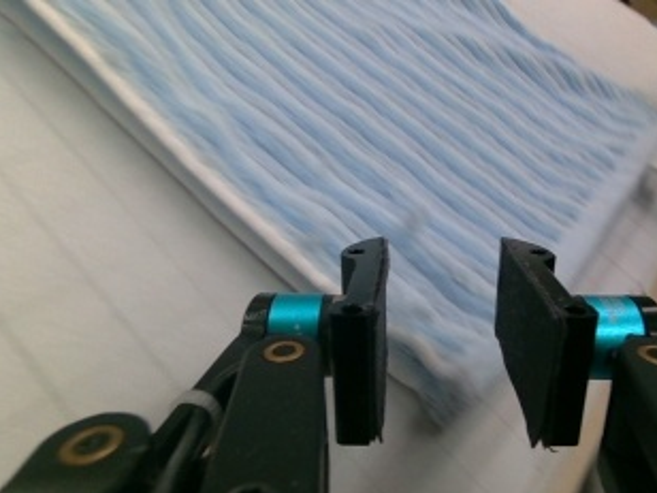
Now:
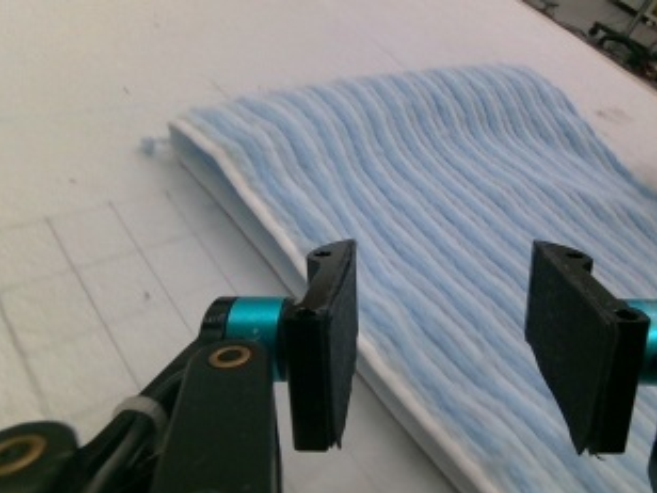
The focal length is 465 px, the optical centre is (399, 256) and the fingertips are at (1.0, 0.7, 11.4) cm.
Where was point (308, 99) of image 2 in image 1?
out of view
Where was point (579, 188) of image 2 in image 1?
[458, 33]
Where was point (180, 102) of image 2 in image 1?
out of view
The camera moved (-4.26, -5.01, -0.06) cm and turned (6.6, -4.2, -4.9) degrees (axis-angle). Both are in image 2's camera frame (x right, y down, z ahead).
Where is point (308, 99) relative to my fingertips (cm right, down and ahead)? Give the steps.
Same point in image 1: out of view, so can't triangulate
Depth ≈ 22.9 cm
Right of the camera = (x - centre x) · depth / focal length = (308 - 399) · 22.9 / 465 = -4.5 cm
Down from the camera = (y - centre y) · depth / focal length = (99 - 256) · 22.9 / 465 = -7.7 cm
Offset = (right, down, depth) - fingertips = (-4.5, -7.7, 22.9) - (1.0, 0.7, 11.4) = (-5.5, -8.4, 11.5) cm
Is that point where the fingertips would close? no
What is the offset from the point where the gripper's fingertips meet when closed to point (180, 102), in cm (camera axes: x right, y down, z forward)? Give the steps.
Same point in image 1: out of view, so can't triangulate
Depth ≈ 22.1 cm
Right of the camera = (x - centre x) · depth / focal length = (180 - 399) · 22.1 / 465 = -10.4 cm
Down from the camera = (y - centre y) · depth / focal length = (102 - 256) · 22.1 / 465 = -7.3 cm
Offset = (right, down, depth) - fingertips = (-10.4, -7.3, 22.1) - (1.0, 0.7, 11.4) = (-11.4, -8.0, 10.7) cm
Is that point where the fingertips would close? no
